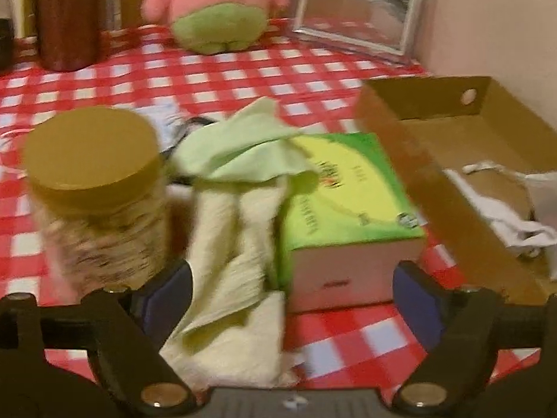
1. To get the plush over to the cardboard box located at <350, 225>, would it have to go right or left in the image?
right
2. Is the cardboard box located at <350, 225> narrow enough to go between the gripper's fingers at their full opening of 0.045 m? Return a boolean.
false
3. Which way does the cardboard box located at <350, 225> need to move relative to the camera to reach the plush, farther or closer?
farther
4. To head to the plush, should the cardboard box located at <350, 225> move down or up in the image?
up
